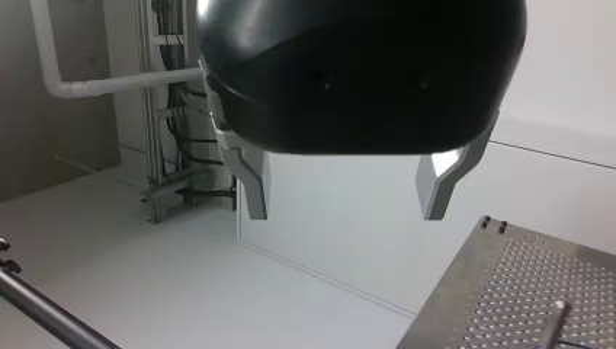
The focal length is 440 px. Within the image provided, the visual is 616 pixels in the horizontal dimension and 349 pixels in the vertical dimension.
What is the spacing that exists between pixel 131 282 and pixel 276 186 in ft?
2.092

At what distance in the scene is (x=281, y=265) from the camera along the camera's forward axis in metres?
1.800

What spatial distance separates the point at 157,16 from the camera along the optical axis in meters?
1.823

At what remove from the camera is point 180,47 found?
6.224 ft

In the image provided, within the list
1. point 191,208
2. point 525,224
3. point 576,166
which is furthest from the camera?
point 191,208

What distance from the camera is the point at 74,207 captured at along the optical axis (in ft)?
6.926

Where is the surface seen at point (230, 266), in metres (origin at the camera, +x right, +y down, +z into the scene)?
(-0.331, 0.313, 1.764)

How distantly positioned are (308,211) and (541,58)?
0.900 metres

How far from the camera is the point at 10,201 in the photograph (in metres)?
2.107

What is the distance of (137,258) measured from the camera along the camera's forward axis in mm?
1768

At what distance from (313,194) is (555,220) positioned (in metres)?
0.785

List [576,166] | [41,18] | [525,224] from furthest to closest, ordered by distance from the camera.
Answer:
[41,18]
[525,224]
[576,166]

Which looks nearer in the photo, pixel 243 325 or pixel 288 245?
pixel 243 325

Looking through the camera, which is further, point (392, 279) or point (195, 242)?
point (195, 242)

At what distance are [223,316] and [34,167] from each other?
1.372 meters

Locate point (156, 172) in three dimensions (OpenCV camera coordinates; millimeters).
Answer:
(-701, -72, 1976)

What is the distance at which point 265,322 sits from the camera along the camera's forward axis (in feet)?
4.911

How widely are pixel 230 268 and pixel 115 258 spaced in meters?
0.455

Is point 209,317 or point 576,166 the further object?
point 209,317

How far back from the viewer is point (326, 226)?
5.379ft

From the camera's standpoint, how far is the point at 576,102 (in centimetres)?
113.3

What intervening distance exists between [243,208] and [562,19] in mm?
1288

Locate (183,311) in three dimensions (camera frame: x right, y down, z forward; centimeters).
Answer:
(-44.0, 42.0, 150.7)
